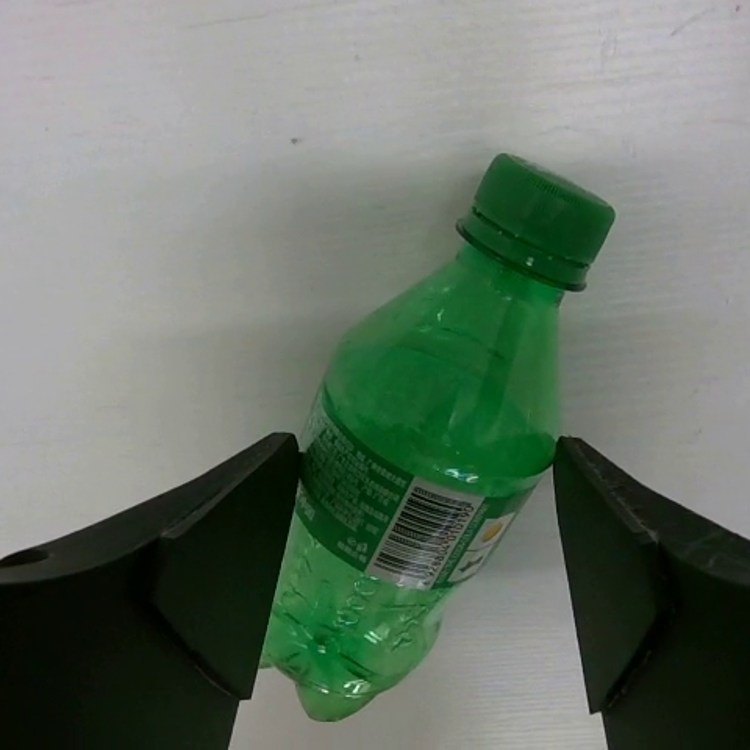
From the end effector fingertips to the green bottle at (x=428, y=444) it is 0.024 m.
